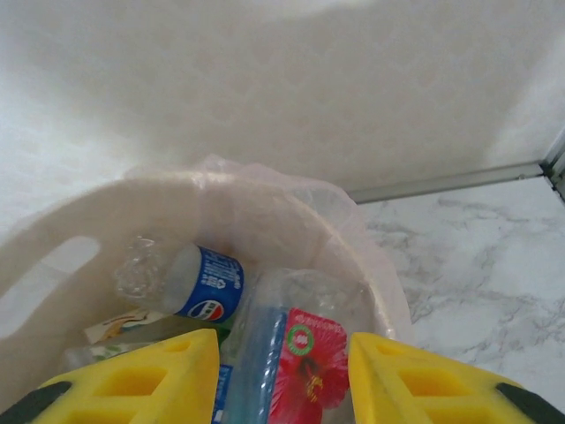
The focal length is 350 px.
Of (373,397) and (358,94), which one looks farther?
(358,94)

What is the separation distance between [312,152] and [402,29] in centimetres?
19.5

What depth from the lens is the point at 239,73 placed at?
388 millimetres

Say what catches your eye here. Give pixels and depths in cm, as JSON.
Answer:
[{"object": "blue-labelled bottle", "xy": [199, 283], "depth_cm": 25.7}, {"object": "pinkish liner bag", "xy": [368, 242], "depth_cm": 18.7}, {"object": "bin", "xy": [266, 189], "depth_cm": 21.6}, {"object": "red flower label", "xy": [305, 362], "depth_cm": 15.5}]

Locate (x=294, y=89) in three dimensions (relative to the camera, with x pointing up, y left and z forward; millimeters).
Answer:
(149, -14, 414)

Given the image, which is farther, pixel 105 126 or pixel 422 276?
pixel 422 276

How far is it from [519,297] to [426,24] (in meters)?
0.356

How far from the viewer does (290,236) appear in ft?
0.779

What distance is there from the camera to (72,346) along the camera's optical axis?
27.4 centimetres

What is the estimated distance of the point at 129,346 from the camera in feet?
0.773

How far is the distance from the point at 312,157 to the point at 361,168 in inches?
3.47

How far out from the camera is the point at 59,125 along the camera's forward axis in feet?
1.381

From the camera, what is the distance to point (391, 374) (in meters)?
0.067

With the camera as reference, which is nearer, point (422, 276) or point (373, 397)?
point (373, 397)

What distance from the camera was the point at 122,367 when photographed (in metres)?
0.070

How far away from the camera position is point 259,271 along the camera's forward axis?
11.87 inches

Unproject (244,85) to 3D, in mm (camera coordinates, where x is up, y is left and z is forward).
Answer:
(150, 43, 402)

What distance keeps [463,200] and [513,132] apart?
120mm
